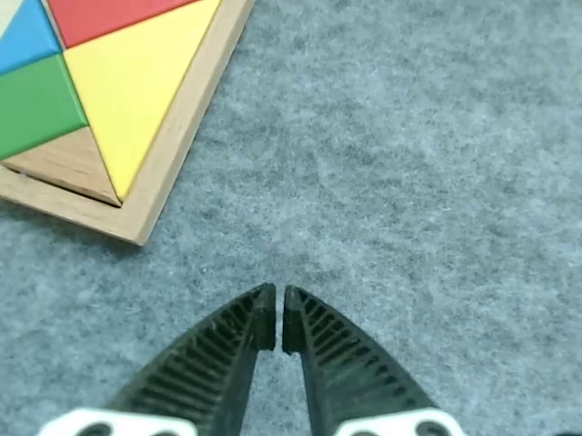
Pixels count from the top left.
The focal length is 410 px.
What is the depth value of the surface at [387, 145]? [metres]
0.158
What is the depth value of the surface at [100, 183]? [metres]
0.145
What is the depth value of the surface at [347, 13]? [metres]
0.176
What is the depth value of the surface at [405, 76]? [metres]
0.167
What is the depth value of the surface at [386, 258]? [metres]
0.148
